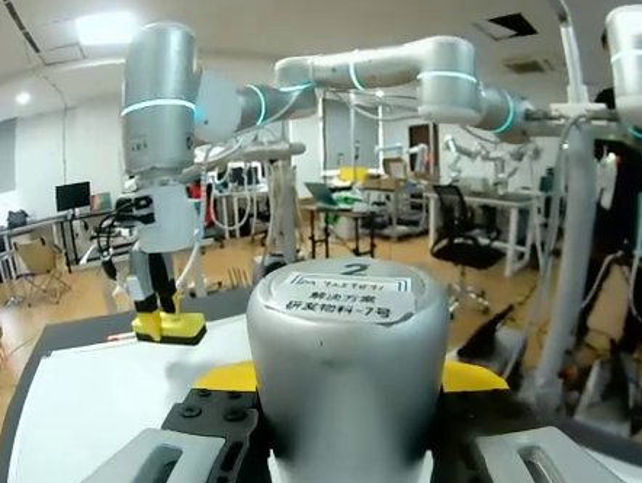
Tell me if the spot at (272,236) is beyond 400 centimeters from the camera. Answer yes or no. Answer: no
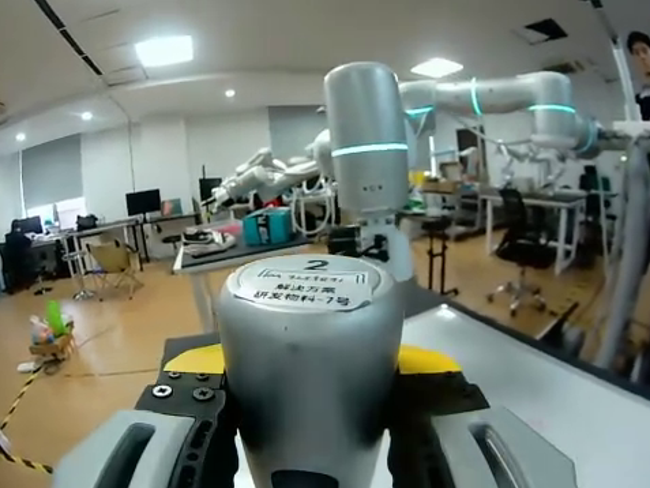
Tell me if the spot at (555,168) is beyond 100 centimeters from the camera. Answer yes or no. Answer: yes
